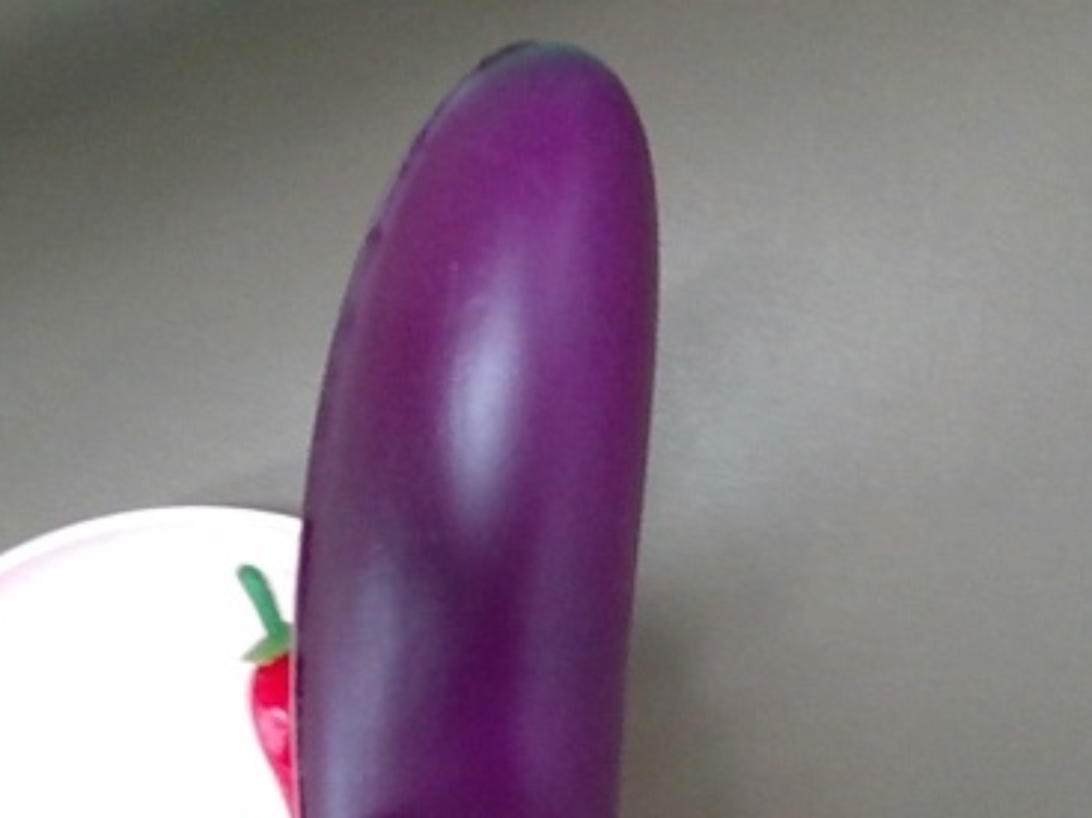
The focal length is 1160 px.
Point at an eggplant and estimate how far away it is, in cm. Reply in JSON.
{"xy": [480, 438], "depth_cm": 10.9}
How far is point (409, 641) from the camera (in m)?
0.113
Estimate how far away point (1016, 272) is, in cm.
28.8
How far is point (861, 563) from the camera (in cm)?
28.7
